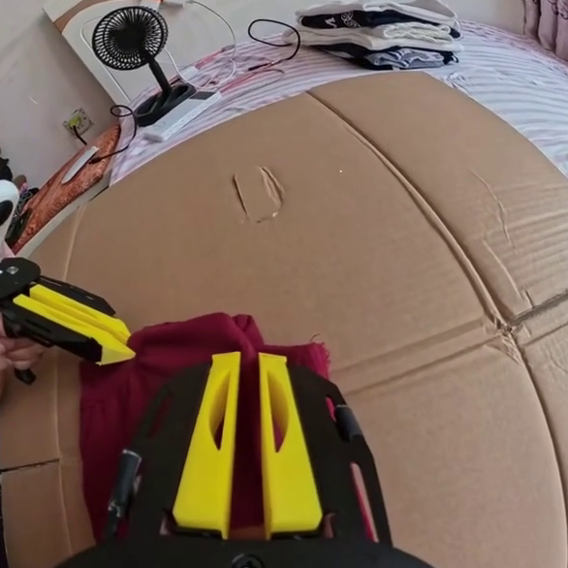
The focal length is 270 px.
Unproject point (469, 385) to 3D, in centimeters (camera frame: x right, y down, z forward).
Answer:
(14.7, 6.8, 17.9)

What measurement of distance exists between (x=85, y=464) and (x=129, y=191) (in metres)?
0.47

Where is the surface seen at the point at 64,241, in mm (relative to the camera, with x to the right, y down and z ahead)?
(-456, -121, 475)

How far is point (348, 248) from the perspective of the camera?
0.887 feet

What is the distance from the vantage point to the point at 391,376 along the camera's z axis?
197 millimetres

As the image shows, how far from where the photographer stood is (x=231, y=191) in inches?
14.46

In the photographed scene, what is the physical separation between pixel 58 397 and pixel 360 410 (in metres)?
0.39

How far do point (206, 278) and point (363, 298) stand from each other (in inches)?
6.44

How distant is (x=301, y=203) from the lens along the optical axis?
32.0 cm

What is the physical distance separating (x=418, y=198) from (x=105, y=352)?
0.35 m

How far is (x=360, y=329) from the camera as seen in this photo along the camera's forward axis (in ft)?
0.74

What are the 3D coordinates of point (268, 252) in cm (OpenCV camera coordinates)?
(-1.5, -3.3, 29.1)

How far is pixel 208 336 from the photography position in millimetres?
211

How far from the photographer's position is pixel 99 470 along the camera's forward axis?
0.599 feet

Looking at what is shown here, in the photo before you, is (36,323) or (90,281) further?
(90,281)

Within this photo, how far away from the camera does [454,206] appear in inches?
10.70

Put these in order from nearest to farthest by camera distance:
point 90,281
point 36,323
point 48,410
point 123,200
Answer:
point 36,323 < point 48,410 < point 90,281 < point 123,200

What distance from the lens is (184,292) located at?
29.3 cm

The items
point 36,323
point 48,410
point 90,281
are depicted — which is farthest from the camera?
point 90,281

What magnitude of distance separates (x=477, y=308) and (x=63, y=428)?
0.49 m

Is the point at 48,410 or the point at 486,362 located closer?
the point at 486,362

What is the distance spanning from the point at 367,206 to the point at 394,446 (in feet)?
0.77

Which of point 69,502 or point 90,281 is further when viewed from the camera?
point 90,281
